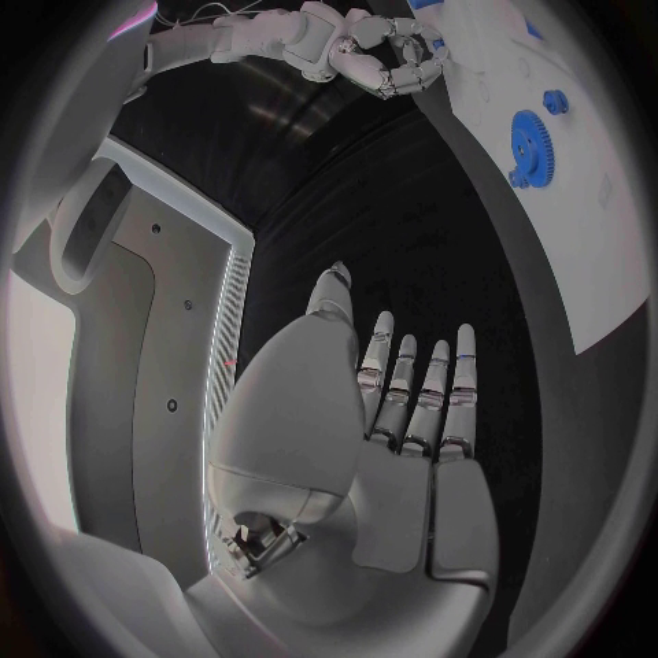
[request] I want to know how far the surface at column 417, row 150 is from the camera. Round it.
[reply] Roughly 63 cm.
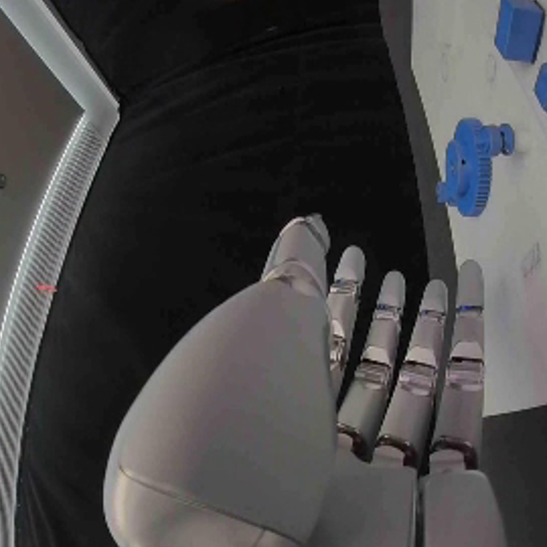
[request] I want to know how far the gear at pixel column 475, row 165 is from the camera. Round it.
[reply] Roughly 12 cm.
